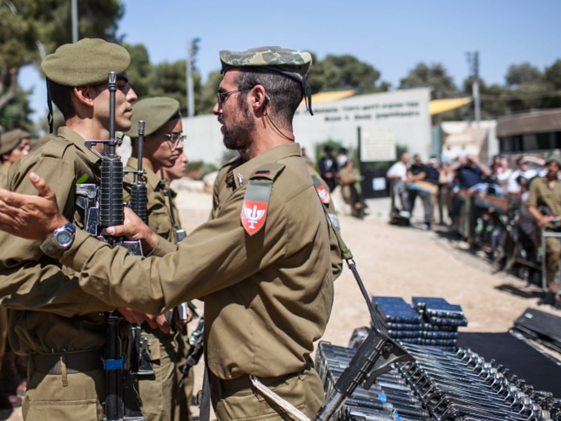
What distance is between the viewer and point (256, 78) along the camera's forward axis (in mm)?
2244

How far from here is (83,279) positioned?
1.92 metres

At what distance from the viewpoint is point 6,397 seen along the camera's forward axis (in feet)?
16.4

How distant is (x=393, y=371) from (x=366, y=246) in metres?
9.03

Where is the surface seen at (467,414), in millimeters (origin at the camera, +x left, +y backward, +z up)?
(-965, -2857, -1053)

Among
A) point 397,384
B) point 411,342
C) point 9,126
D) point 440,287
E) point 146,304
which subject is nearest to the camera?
point 146,304

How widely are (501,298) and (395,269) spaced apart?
7.73ft

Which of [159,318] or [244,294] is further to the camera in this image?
[159,318]

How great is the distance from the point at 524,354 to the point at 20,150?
642cm

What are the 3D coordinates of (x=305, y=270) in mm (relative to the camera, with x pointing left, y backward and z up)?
(-93, -2084, -227)

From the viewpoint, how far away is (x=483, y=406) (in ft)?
10.1

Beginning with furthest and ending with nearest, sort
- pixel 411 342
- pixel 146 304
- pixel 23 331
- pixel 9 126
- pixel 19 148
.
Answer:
pixel 9 126
pixel 19 148
pixel 411 342
pixel 23 331
pixel 146 304

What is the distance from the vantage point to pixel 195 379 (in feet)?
18.4

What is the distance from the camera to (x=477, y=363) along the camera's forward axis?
12.9 ft

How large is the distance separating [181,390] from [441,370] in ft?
5.73

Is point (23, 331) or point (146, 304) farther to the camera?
point (23, 331)

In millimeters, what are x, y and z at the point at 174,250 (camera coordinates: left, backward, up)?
(476, -2482, -178)

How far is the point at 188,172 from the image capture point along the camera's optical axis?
26462mm

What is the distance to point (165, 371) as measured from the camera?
3.41 m

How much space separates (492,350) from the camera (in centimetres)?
460

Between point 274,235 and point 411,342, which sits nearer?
point 274,235

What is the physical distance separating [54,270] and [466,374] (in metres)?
2.76

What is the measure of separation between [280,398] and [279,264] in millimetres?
505
